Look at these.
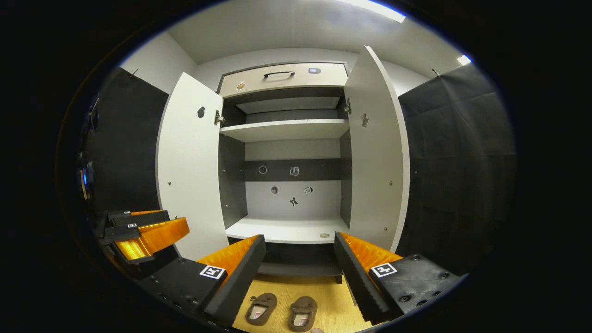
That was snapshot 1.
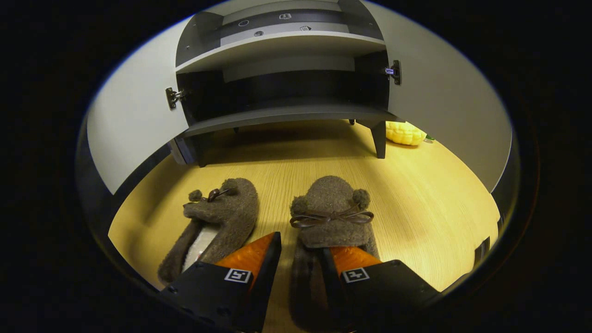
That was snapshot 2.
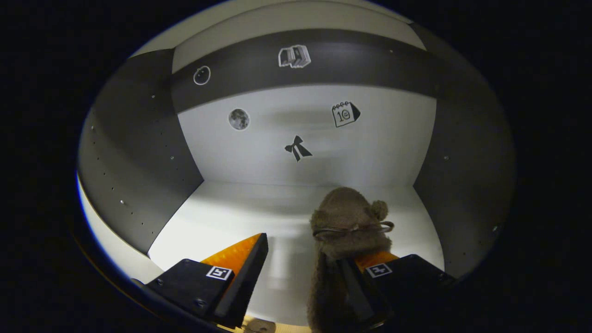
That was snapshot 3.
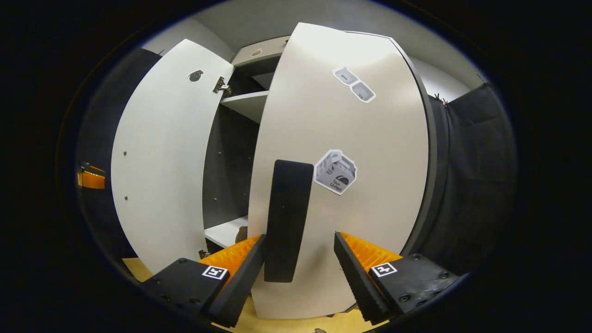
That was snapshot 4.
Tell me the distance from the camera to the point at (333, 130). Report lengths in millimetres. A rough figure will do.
Close to 156mm.
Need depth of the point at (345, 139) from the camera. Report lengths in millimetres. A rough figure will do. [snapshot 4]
Maybe 155mm.
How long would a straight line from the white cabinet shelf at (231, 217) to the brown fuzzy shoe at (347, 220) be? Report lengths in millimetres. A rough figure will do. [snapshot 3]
Around 198mm, point to point.
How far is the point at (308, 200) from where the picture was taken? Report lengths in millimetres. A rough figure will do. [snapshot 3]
I'd estimate 256mm.
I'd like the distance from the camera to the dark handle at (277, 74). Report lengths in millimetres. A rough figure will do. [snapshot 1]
The camera is 454mm from the dark handle at (277, 74).
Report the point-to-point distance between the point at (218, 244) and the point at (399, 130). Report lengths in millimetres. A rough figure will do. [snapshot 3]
approx 352mm
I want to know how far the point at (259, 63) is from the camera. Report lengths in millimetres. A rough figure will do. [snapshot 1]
Maybe 1186mm.
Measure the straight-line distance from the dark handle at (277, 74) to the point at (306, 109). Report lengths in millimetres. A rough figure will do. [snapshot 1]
It comes to 301mm.
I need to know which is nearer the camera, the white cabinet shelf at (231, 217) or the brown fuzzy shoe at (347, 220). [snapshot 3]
The brown fuzzy shoe is the nearer one.
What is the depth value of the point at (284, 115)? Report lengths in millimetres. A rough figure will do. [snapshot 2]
Approximately 246mm.
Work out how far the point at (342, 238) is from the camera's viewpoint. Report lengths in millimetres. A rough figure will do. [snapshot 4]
The camera is 125mm from the point at (342, 238).
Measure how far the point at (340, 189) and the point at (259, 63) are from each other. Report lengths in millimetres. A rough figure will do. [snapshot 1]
I'd say 1670mm.
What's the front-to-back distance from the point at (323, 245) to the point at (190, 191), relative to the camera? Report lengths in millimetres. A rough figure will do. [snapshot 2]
165mm more distance.
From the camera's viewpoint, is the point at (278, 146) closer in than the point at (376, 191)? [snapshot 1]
no
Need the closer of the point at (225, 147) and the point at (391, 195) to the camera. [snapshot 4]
The point at (391, 195) is closer to the camera.
